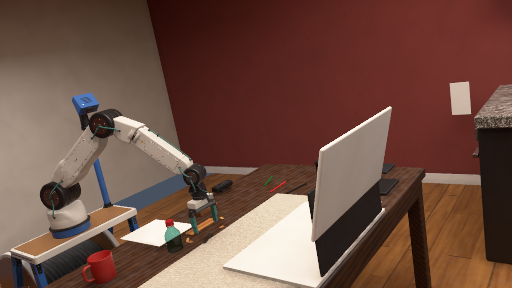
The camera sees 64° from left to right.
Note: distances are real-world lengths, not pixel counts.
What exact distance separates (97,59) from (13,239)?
218.0cm

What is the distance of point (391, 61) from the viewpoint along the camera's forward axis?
382.9 cm

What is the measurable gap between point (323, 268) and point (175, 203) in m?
3.571

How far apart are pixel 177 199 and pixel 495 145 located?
340.1 centimetres

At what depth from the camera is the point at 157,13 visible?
5443 millimetres

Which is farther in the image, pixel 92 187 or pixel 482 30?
pixel 92 187

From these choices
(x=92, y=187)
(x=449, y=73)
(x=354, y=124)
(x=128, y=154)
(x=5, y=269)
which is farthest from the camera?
(x=128, y=154)

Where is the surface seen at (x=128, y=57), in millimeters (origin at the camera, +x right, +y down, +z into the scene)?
(-1623, -1101, 5263)

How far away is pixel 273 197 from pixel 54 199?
3.335 ft

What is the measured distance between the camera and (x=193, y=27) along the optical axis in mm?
5142

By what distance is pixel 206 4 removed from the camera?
16.141 ft

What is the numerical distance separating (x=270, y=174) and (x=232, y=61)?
8.830 ft

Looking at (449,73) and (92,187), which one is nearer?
(449,73)

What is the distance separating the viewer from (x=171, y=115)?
581.3 cm

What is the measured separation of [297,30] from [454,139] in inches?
73.46

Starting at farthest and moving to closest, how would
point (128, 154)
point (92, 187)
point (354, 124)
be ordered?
point (128, 154) > point (92, 187) > point (354, 124)

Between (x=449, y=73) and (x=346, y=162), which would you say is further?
(x=449, y=73)

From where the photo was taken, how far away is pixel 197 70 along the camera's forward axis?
530.6 cm

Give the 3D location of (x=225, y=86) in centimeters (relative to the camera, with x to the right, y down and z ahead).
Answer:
(-37.7, -71.0, 510.4)

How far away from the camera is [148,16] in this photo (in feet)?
18.101

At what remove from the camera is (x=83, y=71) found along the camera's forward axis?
4780 mm

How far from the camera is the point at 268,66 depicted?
182.95 inches

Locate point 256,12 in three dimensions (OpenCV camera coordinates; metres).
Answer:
(0.005, -1.444, 4.541)
